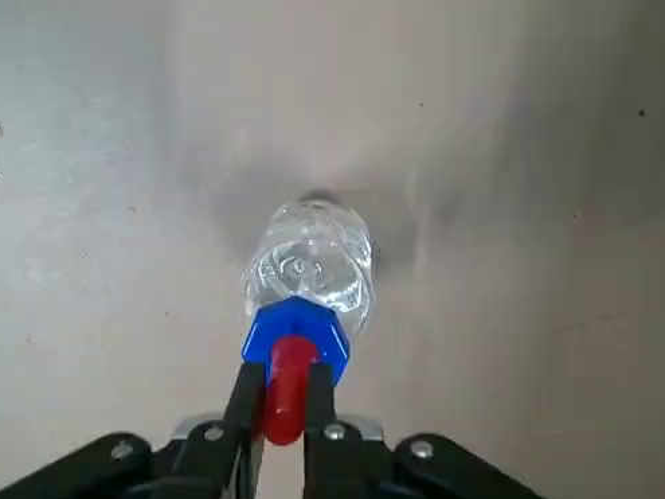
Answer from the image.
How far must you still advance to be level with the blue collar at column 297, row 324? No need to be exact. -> 19mm
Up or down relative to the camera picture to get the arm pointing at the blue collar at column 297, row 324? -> Up
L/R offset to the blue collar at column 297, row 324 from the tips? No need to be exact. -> 2mm right
